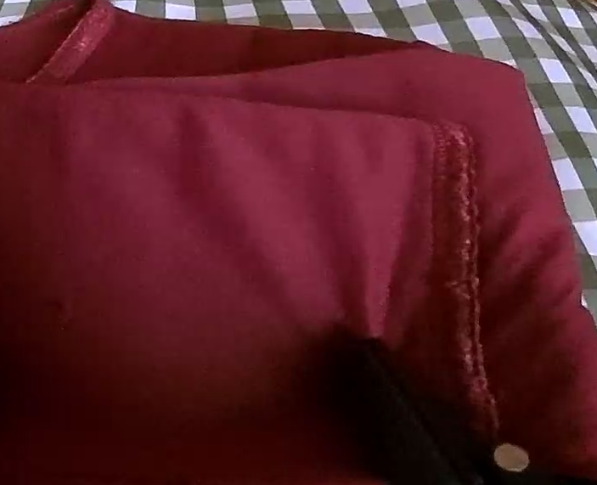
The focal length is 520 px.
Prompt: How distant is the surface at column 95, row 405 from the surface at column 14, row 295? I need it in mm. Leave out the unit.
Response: 31

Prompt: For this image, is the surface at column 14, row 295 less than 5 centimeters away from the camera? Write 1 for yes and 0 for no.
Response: 0

